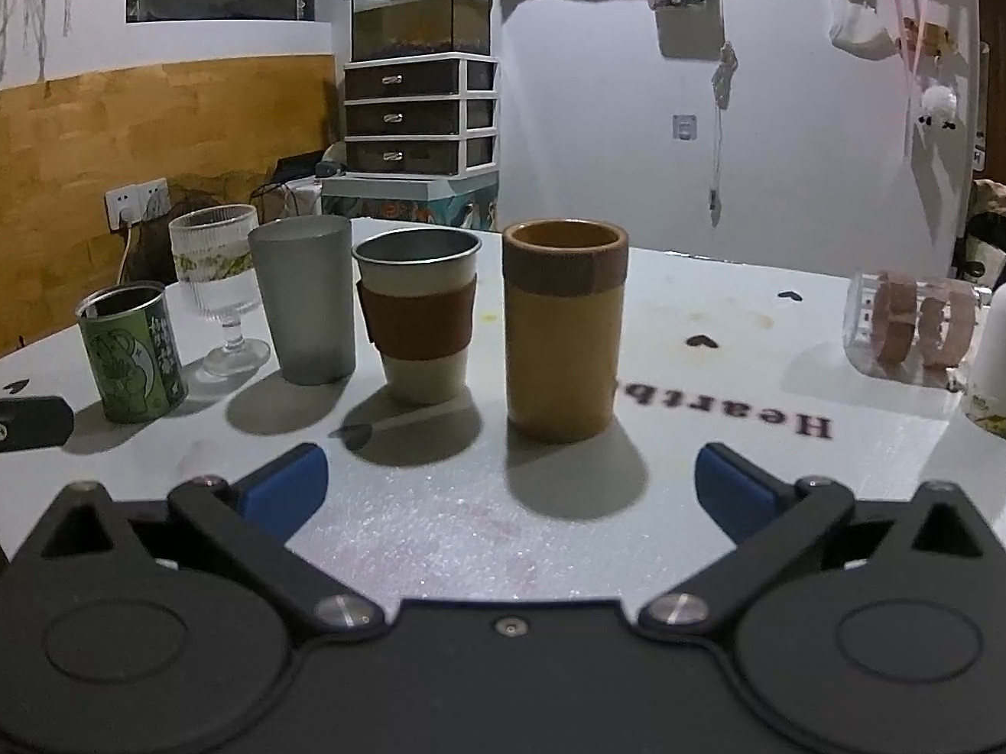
If a spotlight sweeping sideways lit the green tin cup @ (123, 323) first and then the grey tumbler, which way was it moving, right or left? Answer in JSON.

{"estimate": "right"}

After a 180-degree roll of the camera about its lens axis, is the grey tumbler pictured to the right or left of the green tin cup @ (123, 323)? Answer in JSON.

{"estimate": "left"}

